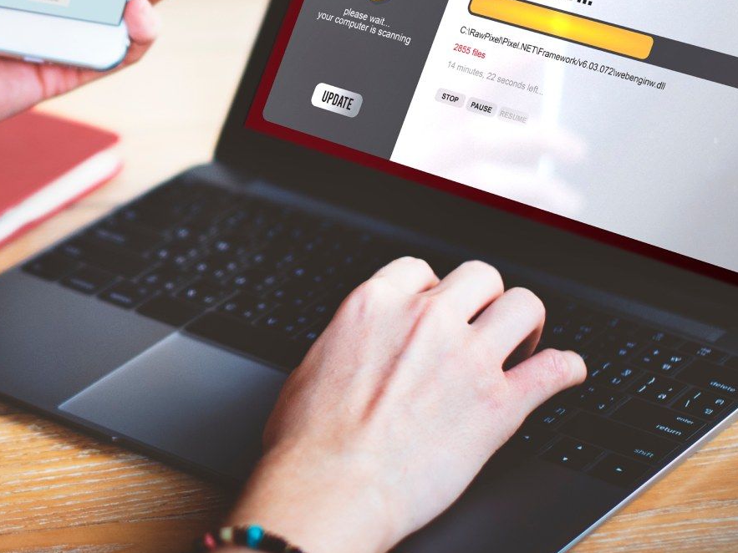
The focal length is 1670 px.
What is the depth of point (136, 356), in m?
0.58
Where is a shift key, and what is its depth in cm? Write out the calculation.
Pixel: (618, 437)
Opposite edges: (562, 421), (671, 452)
Size in the image = sqrt((671 - 562)**2 + (452 - 421)**2) = 113 px
Physical size ~ 3.6 cm
Distance from the camera = focal length * physical size / size in the image = 1670 * 3.6 / 113 = 53.2 cm
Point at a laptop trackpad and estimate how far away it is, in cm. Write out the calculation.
Pixel: (186, 403)
Opposite edges: (68, 398), (269, 413)
Size in the image = sqrt((269 - 68)**2 + (413 - 398)**2) = 202 px
Physical size ~ 6.8 cm
Distance from the camera = focal length * physical size / size in the image = 1670 * 6.8 / 202 = 56.2 cm
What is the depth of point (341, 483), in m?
0.50
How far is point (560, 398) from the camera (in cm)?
54.8
